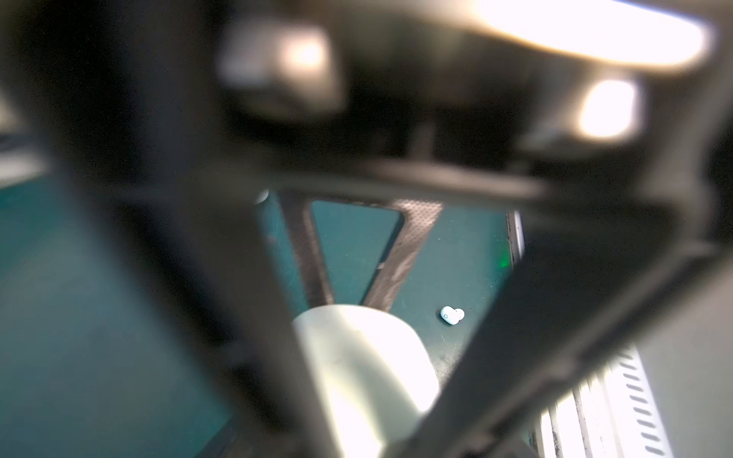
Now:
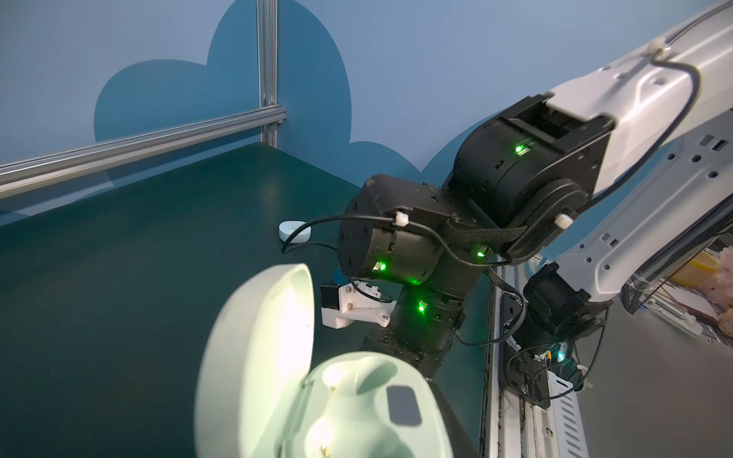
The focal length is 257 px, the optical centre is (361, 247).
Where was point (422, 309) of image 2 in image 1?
moved
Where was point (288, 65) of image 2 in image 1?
out of view
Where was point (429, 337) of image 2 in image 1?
moved
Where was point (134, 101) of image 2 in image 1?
out of view
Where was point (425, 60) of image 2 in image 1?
out of view
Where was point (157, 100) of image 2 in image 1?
out of view
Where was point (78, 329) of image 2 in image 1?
out of view
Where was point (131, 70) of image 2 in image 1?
out of view
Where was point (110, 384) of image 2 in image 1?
out of view
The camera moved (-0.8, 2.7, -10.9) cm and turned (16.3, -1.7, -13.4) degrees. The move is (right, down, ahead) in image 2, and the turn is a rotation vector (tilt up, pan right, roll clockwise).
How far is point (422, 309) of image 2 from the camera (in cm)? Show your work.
In image 1: it moved, so can't triangulate
Depth by eye ≈ 22.1 cm
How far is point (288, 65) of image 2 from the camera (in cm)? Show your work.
In image 1: out of view, so can't triangulate
Depth by eye ≈ 63.4 cm
